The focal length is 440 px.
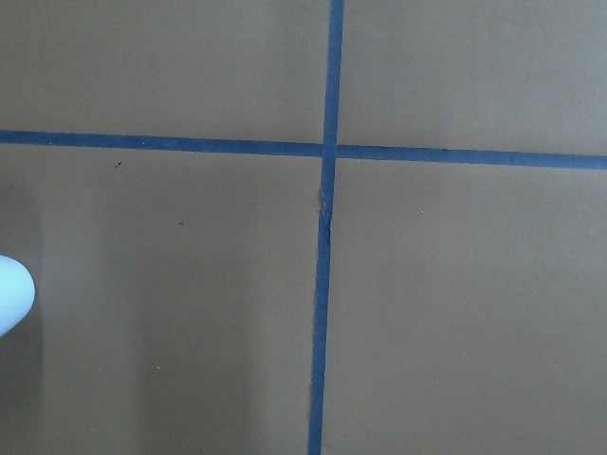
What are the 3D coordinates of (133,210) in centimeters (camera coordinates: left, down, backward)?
(13.0, -1.2, -33.3)

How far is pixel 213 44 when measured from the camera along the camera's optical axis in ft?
1.079

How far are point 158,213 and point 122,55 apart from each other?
0.400ft

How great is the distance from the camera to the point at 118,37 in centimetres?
32.9

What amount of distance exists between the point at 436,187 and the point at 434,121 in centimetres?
4.9

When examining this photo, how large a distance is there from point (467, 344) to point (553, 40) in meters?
0.239

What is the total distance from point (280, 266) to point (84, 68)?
0.689 ft

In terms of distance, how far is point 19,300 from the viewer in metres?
0.308

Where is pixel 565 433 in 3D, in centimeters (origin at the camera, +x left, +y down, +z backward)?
(-20.1, 16.0, -33.6)

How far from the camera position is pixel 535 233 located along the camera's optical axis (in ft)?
1.089

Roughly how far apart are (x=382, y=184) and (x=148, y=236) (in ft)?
0.597

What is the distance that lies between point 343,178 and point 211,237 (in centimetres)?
11.0

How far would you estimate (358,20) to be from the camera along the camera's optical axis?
1.076ft

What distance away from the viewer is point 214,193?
0.332 meters

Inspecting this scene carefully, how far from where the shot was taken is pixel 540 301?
0.334 metres

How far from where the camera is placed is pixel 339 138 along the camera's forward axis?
0.331 meters

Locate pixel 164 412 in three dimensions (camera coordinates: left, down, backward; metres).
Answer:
(0.108, 0.144, -0.338)

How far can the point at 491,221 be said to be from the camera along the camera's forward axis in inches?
13.07
